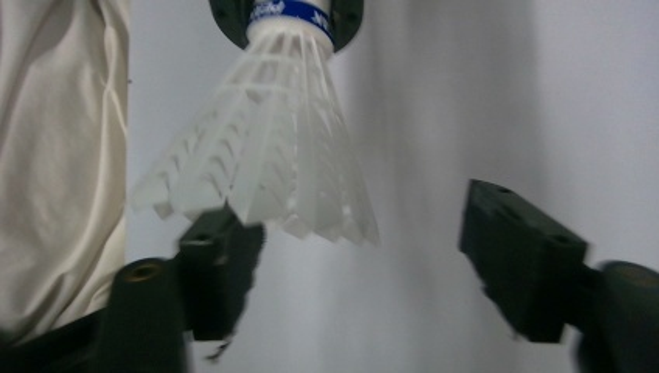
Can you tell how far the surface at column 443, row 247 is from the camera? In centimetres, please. 18.8 cm
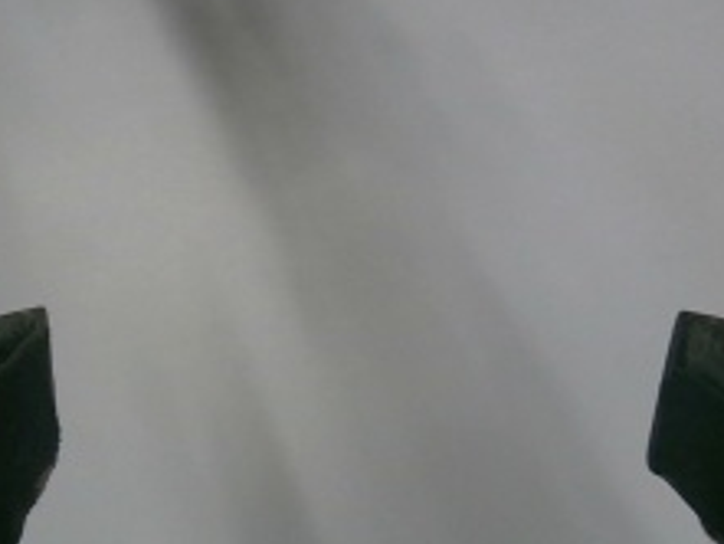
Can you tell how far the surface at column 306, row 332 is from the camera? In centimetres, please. 23.6 cm
